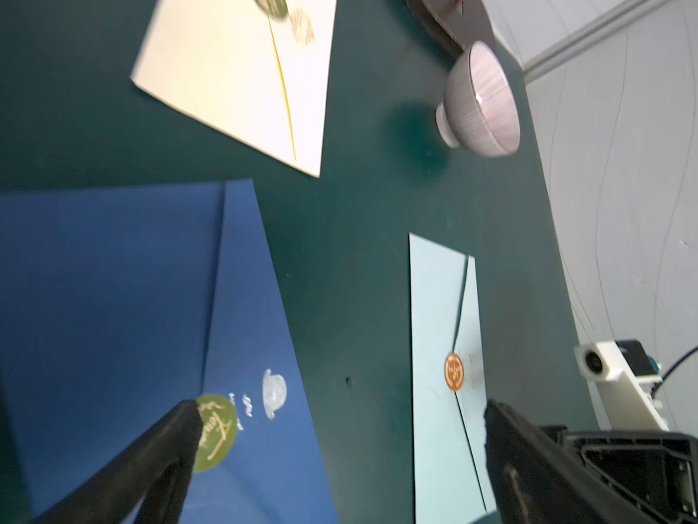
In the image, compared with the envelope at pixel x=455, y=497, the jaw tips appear higher.
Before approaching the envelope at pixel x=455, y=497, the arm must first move 9.0 cm to the right and 18.4 cm down.
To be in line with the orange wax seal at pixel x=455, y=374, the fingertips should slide 10.1 cm to the right.
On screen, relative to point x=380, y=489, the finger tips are higher.
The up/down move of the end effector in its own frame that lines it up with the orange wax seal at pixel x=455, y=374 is 12.3 cm down.
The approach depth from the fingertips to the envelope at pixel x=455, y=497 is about 6.5 cm.
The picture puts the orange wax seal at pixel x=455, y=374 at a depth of 26.6 cm.
